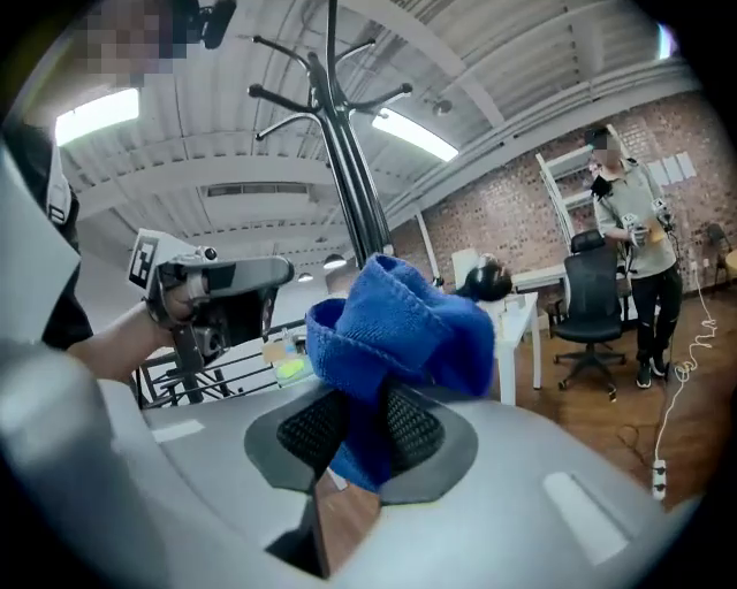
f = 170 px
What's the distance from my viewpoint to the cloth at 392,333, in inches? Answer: The depth is 3.6 in.
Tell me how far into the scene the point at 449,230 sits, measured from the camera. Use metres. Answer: Roughly 2.882 m.
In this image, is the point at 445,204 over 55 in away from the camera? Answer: Yes.
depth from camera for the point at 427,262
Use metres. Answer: Its depth is about 3.408 m.
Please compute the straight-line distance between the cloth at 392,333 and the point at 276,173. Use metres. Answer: Approximately 2.507 m.
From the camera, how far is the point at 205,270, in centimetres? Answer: Around 12.4 cm.
